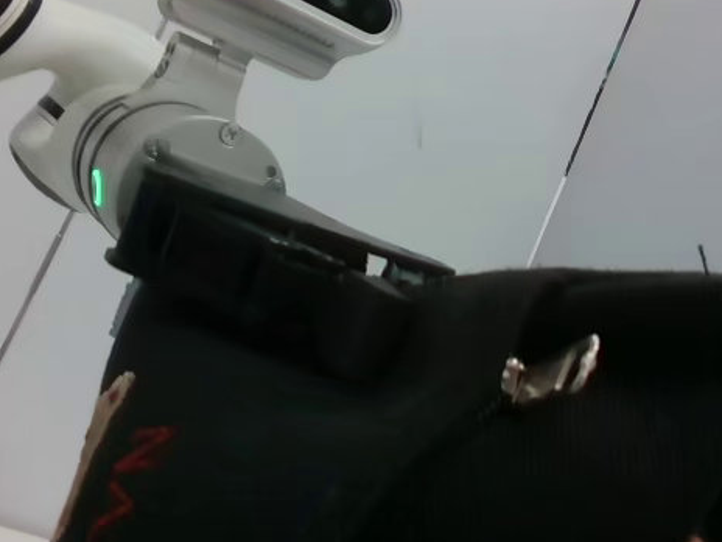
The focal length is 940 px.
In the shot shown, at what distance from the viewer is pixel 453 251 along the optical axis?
862 mm

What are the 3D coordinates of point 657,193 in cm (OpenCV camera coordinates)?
(25.5, -6.6, 80.1)

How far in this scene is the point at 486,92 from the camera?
86.1 centimetres

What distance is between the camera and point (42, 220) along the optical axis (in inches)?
28.47

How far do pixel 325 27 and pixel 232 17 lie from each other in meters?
0.03

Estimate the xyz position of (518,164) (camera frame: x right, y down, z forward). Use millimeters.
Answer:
(149, -101, 883)

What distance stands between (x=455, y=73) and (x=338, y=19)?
0.57 meters

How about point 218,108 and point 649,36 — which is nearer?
point 218,108

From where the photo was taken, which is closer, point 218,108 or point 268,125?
point 218,108

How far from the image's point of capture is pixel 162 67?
0.988 ft

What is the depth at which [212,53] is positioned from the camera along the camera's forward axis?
0.990ft

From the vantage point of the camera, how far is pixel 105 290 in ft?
2.45

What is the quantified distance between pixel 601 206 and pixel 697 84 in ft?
0.44

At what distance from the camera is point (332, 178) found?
2.645ft

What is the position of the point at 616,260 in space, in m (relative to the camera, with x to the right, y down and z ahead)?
(0.222, -0.009, 0.807)

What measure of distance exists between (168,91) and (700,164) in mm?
590

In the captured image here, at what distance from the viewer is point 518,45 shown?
0.87 metres

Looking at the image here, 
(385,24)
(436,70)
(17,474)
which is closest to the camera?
(385,24)

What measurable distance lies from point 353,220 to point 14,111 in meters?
0.28

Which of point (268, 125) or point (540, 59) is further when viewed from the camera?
point (540, 59)

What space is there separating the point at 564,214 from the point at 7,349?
49.9cm

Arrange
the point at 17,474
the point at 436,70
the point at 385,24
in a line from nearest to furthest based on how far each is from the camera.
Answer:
the point at 385,24 → the point at 17,474 → the point at 436,70

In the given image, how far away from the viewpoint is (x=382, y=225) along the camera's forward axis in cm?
83.0
